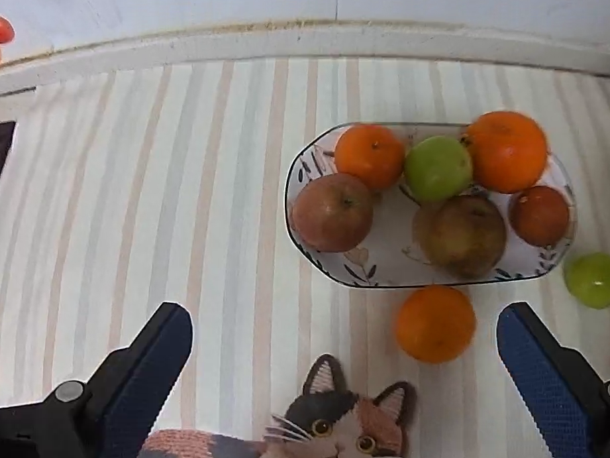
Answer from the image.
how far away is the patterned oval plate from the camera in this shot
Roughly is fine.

Around 35 cm.

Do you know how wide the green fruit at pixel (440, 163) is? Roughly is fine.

Around 6 cm.

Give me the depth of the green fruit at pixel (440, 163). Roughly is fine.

Around 32 cm.

